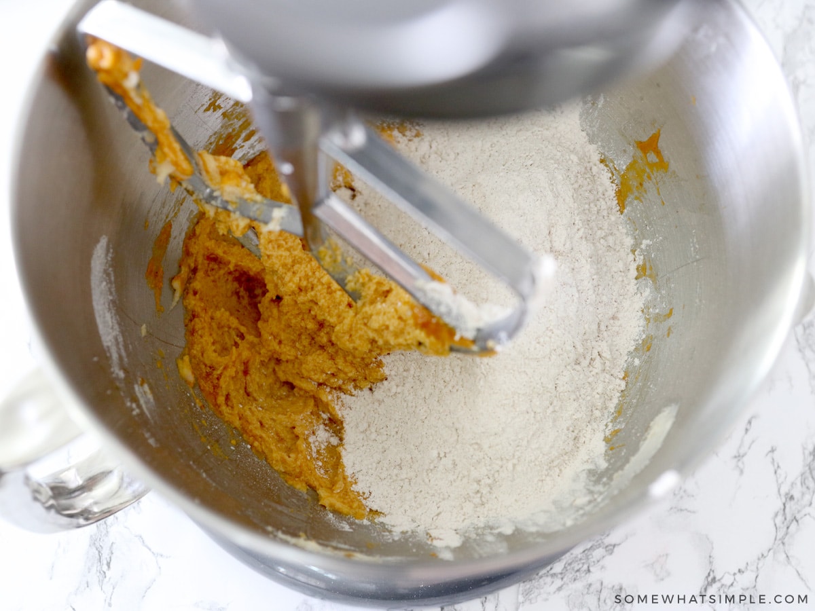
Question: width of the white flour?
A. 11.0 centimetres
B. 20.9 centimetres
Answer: A

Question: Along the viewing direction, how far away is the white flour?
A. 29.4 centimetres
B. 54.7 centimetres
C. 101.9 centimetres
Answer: A

